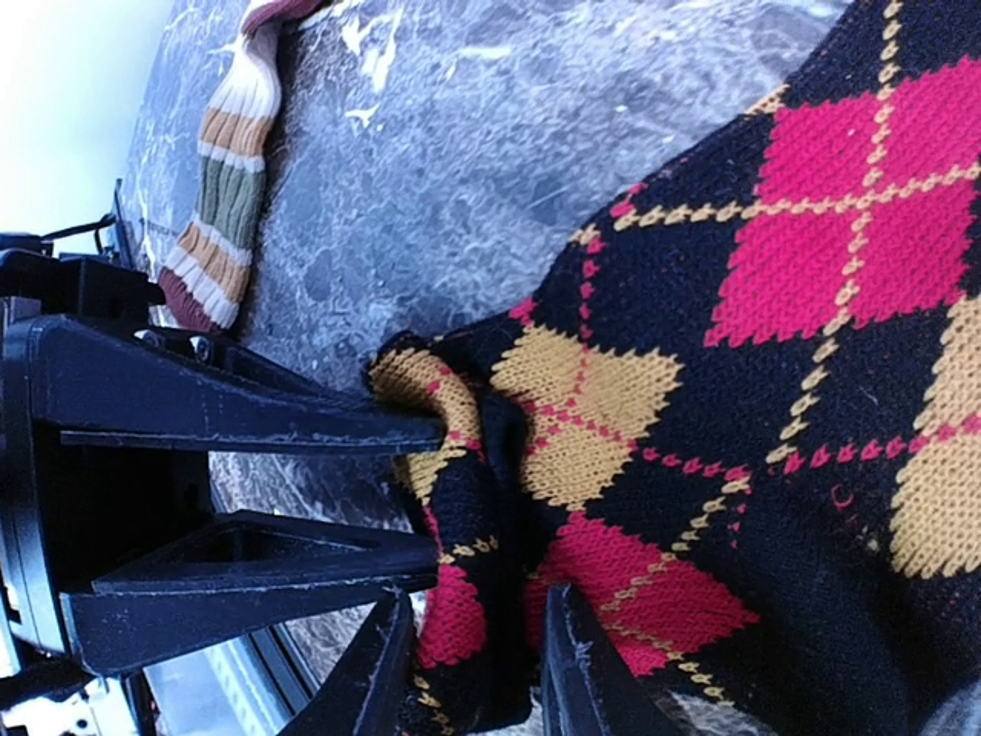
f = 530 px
Q1. Does a push to the right in the image carry the striped sock at (206, 272) toward or away from the argyle sock at (741, 367)?
A1. toward

Q2. If the argyle sock at (741, 367) slid steadily leftward across the picture while the striped sock at (206, 272) stayed put, would their side-to-side gap shrink at first?
A2. yes

Q3. If this scene were split into depth-ordered layers for compositing, would the layer for the striped sock at (206, 272) sit below the layer for the argyle sock at (741, 367)?
A3. yes

